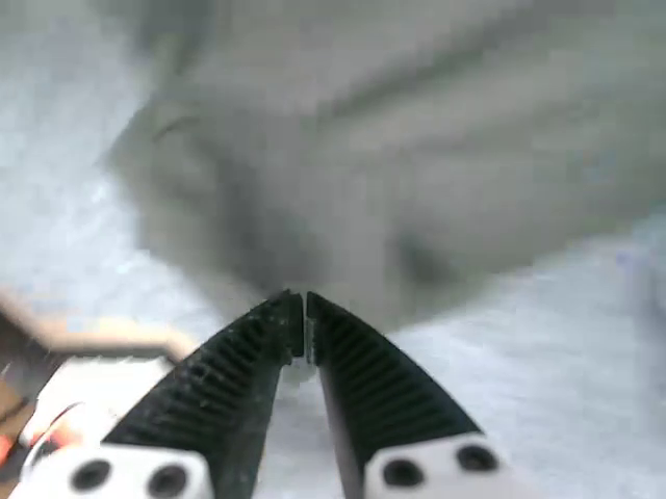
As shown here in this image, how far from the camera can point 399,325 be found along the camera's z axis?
0.197m

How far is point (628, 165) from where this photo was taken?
6.02 inches

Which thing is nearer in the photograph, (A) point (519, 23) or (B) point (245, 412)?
(B) point (245, 412)

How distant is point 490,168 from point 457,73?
1.34 inches

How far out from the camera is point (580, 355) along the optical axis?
196 mm

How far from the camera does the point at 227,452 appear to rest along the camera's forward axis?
0.266ft

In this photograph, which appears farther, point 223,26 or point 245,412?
point 223,26

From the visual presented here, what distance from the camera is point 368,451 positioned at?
8.2cm

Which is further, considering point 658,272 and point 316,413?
point 316,413

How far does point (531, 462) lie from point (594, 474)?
0.109 feet

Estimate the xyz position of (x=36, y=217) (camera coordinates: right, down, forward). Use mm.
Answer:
(-113, -10, 186)

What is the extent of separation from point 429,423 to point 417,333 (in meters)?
0.114

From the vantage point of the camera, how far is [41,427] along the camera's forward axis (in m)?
0.225

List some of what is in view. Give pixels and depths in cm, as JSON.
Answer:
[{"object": "dark shirt", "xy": [417, 135], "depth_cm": 15.4}]

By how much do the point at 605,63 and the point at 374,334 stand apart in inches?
4.09

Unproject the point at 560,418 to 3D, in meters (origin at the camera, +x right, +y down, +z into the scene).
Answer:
(0.106, 0.080, 0.217)

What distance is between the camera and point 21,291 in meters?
0.207

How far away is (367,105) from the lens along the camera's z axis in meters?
0.150
